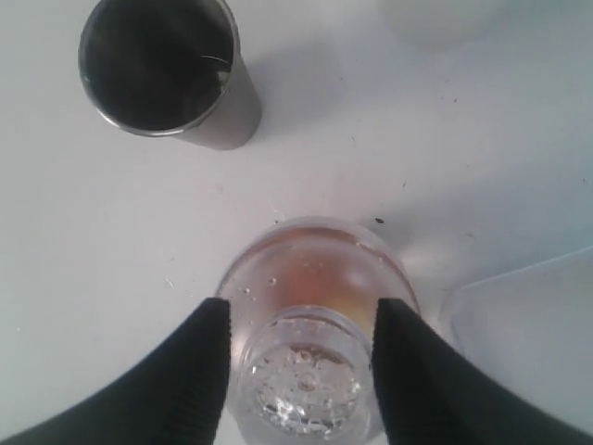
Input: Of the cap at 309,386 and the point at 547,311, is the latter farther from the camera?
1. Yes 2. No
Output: 1. Yes
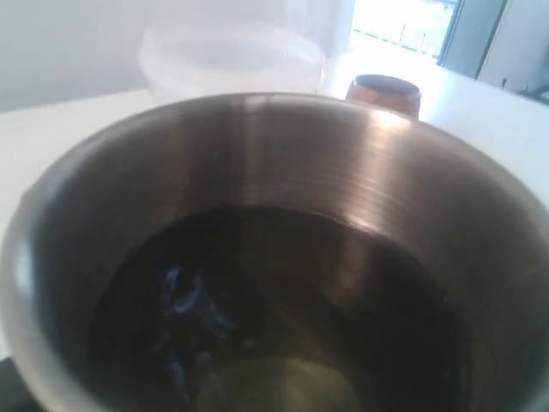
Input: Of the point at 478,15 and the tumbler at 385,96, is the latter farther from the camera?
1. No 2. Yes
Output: 1. No
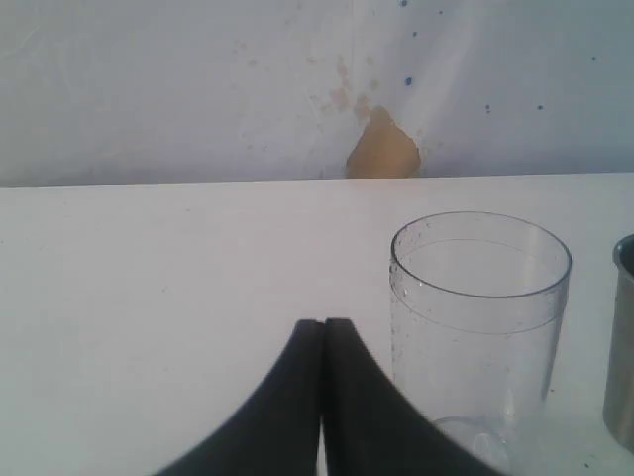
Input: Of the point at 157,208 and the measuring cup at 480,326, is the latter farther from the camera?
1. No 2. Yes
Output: 1. No
